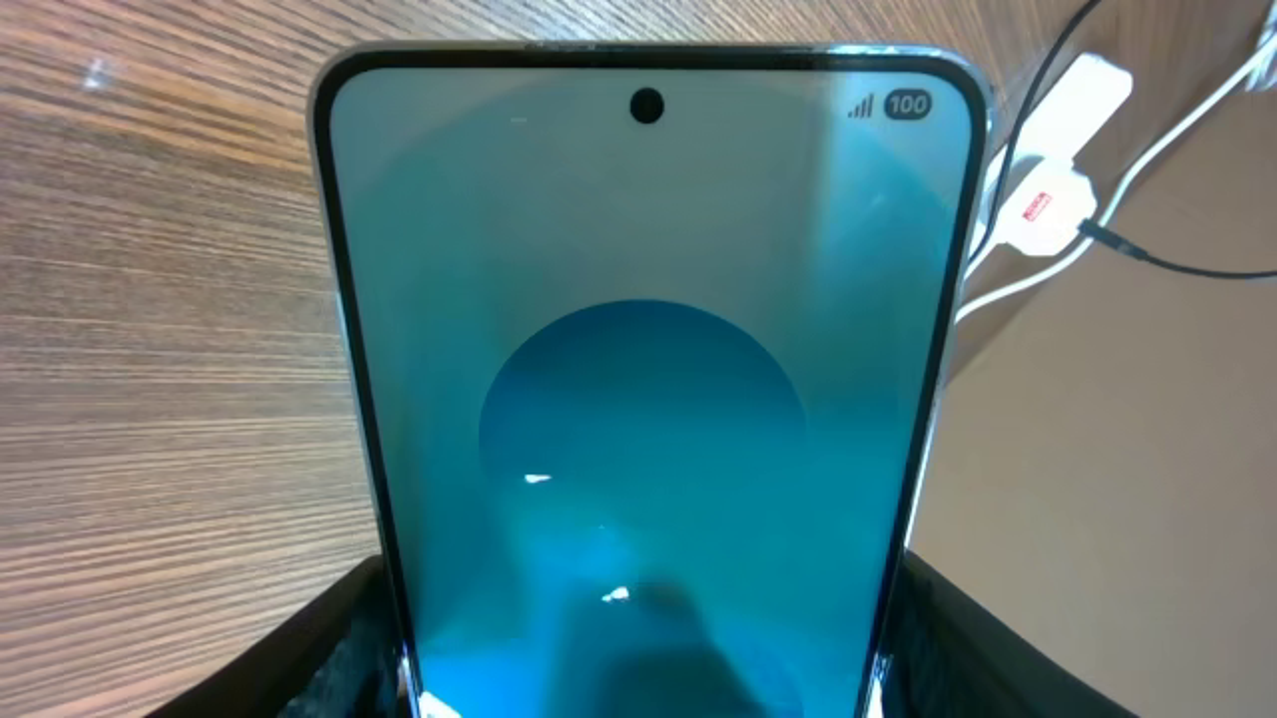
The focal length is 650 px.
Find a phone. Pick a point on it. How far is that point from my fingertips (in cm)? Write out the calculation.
Where the fingertips would meet: pixel (633, 589), depth ≈ 9.5 cm
Phone: pixel (649, 226), depth ≈ 6.9 cm
Forward = object depth - fingertip depth = 6.9 - 9.5 = -2.6 cm
Right of the fingertips ≈ 0.2 cm
Down from the fingertips ≈ -4.8 cm
Distance = sqrt(forward^2 + right^2 + down^2) = sqrt((-2.6)^2 + 0.2^2 + (-4.8)^2) = 5.5 cm
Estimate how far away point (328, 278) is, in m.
0.171
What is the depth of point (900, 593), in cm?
8.0
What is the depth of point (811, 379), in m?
0.075
